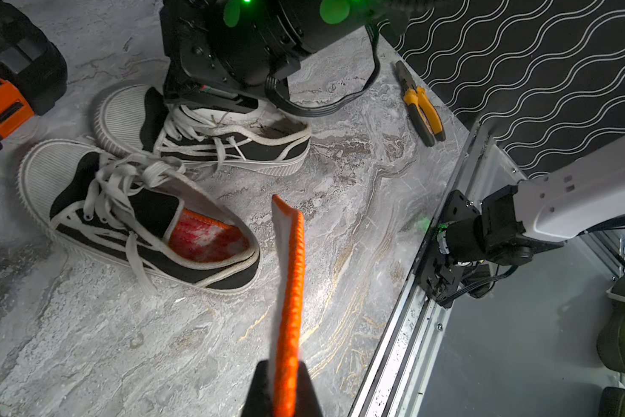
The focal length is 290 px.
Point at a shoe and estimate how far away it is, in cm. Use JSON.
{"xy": [161, 229], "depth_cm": 26.3}
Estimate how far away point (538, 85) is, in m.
0.518
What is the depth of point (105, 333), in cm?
27.6
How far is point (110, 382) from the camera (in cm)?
26.8
